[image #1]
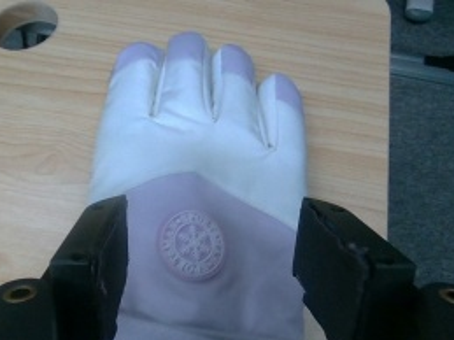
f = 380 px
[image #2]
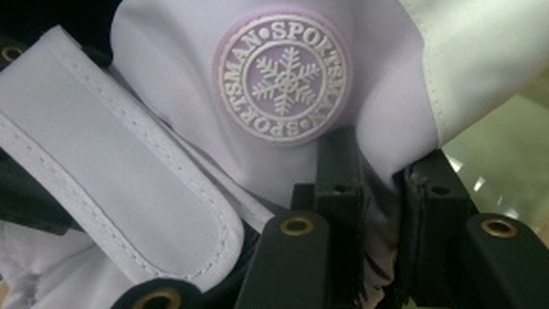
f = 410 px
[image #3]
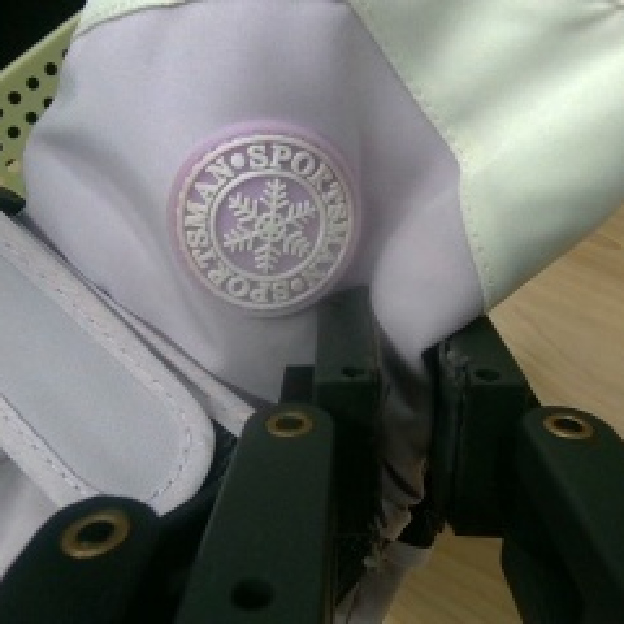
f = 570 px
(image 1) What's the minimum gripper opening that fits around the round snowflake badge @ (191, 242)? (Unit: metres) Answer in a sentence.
To fit around the round snowflake badge @ (191, 242), the fingers should spread 0.027 meters.
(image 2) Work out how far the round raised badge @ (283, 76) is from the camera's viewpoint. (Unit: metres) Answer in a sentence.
The z-distance from the camera to the round raised badge @ (283, 76) is 0.083 meters.
